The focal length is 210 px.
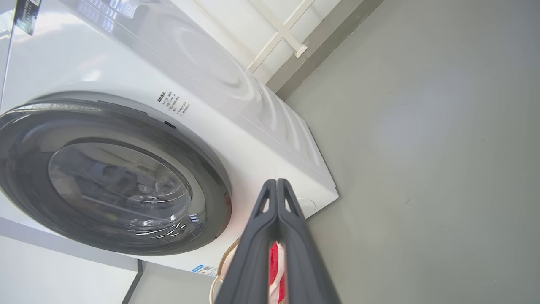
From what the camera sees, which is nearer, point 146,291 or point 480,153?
point 480,153

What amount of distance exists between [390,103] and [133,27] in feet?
1.99

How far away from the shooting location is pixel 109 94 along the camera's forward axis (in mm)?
303

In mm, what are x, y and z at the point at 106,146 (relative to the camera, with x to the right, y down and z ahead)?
(-296, -12, 356)

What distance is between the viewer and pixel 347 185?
1.743 ft

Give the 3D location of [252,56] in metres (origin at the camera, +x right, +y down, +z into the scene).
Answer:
(-0.090, -0.462, 0.980)

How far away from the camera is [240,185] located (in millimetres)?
449

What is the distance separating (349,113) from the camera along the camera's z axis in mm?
663

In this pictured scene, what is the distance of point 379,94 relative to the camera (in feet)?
2.00

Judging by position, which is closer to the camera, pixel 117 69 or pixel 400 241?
pixel 117 69

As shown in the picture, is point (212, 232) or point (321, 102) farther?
point (321, 102)

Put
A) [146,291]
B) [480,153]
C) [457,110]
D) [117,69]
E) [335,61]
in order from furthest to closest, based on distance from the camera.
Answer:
[146,291] → [335,61] → [457,110] → [480,153] → [117,69]

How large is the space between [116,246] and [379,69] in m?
0.92

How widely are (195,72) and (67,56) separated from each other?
17.7cm

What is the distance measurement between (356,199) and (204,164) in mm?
360

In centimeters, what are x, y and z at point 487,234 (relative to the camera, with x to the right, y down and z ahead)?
(32.2, 12.2, 29.1)

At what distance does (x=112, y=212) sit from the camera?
0.49 m

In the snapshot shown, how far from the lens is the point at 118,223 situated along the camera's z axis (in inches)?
19.75

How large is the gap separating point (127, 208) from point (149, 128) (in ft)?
0.98

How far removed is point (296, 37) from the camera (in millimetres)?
1018

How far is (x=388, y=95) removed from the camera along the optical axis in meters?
0.58

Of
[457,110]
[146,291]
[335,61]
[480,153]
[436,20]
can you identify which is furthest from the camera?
[146,291]

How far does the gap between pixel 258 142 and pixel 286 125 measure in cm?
19.1
